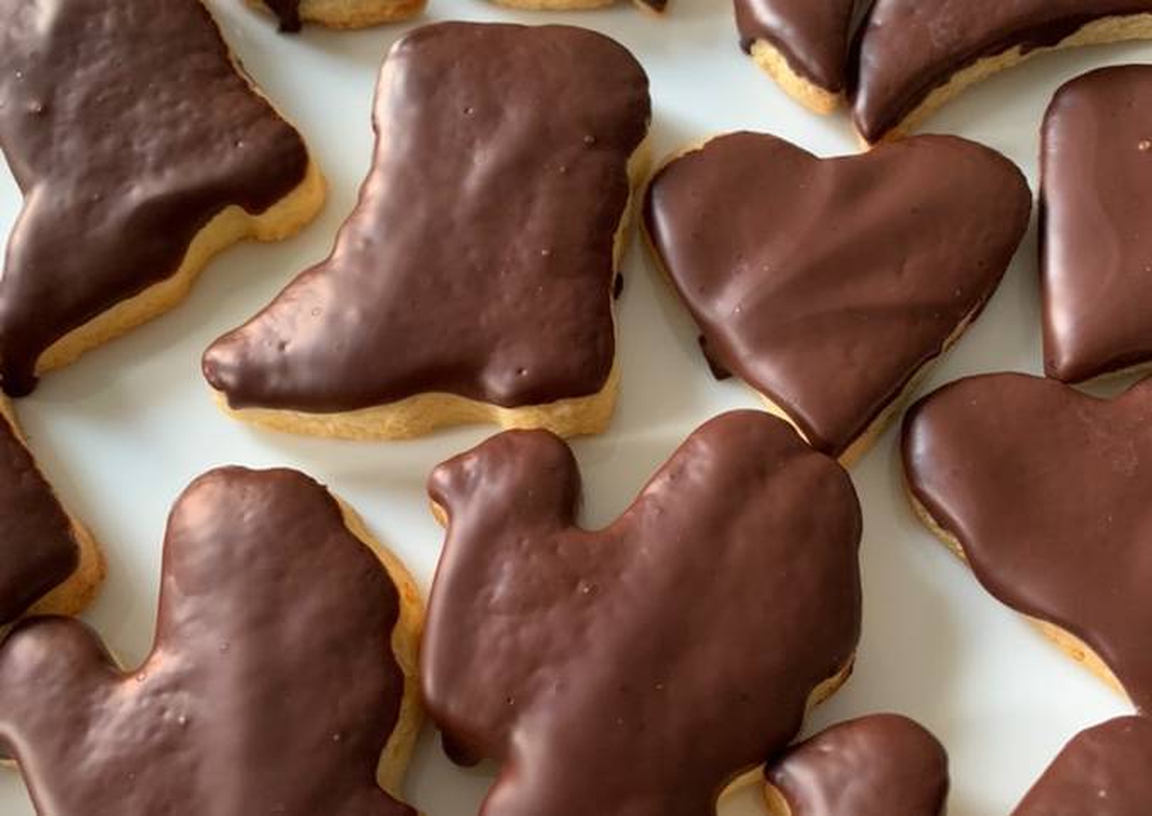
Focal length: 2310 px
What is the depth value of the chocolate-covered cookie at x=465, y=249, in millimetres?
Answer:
300 mm
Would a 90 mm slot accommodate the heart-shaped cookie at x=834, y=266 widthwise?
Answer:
yes
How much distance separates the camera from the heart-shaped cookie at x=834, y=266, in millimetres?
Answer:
302 mm
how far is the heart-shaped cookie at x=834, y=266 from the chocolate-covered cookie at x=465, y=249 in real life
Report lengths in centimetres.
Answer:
4.8 cm
